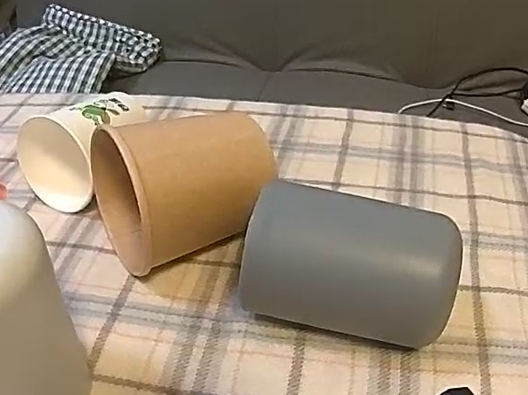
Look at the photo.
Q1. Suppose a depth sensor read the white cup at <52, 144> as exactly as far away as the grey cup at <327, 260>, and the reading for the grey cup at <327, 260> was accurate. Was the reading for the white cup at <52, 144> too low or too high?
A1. Too low.

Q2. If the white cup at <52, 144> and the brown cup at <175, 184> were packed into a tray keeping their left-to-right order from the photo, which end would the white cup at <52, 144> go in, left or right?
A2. Left.

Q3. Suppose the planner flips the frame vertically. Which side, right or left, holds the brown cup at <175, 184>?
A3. Left.

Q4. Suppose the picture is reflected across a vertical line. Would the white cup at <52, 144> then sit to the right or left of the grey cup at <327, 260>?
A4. Right.

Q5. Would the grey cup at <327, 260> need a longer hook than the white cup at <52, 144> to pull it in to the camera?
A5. No.

